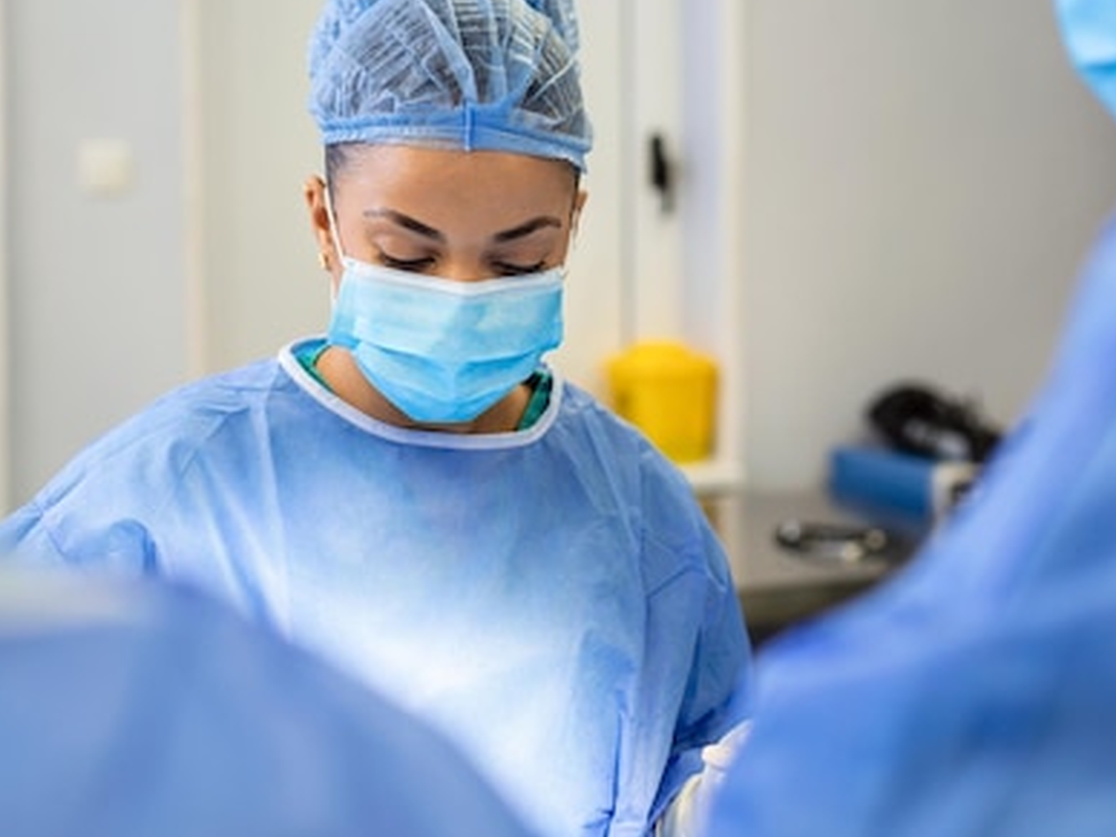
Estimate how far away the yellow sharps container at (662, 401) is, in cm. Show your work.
Edge pixels: (675, 340), (675, 463)
Actual size ≈ 22.0 cm
Apparent size = 463 - 340 = 123 px
Focal length ≈ 1500 px
Distance = focal length × actual size / apparent size = 1500 × 22.0 / 123 = 268.3 cm
